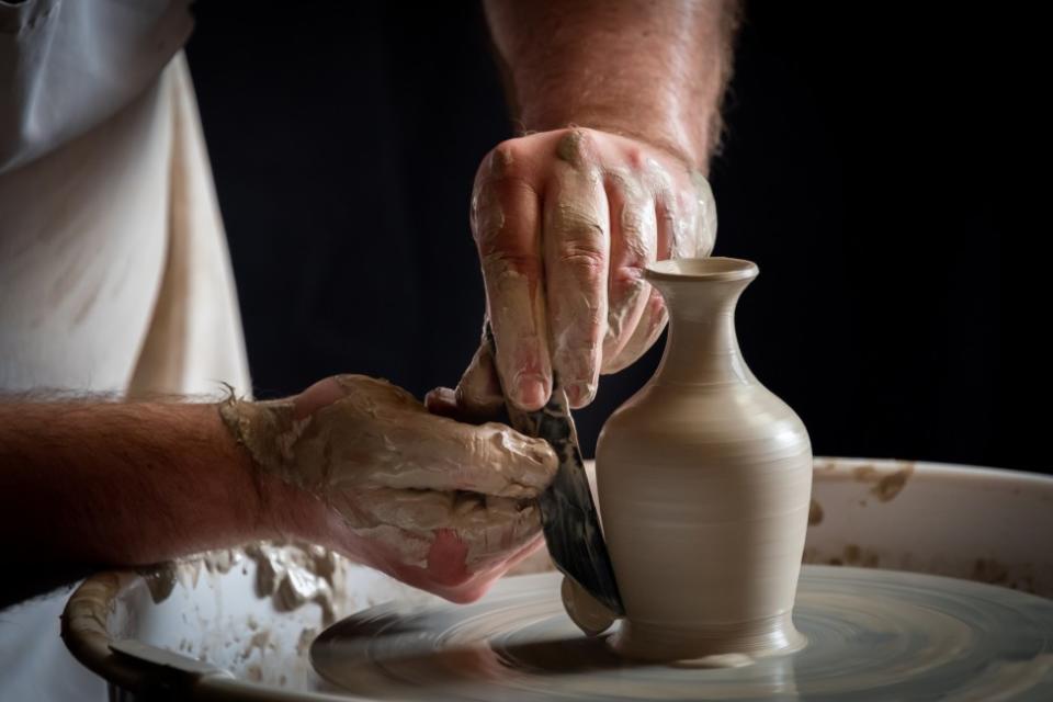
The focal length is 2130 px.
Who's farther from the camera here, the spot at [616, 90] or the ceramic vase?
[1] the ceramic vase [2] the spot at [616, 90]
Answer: [2] the spot at [616, 90]
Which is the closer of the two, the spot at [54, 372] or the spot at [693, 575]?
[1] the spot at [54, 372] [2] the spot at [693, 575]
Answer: [2] the spot at [693, 575]
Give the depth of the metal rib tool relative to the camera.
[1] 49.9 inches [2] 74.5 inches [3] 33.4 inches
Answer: [3] 33.4 inches
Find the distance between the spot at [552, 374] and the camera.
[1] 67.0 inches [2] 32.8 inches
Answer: [2] 32.8 inches
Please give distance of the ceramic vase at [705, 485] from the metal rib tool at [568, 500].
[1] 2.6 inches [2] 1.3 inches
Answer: [1] 2.6 inches
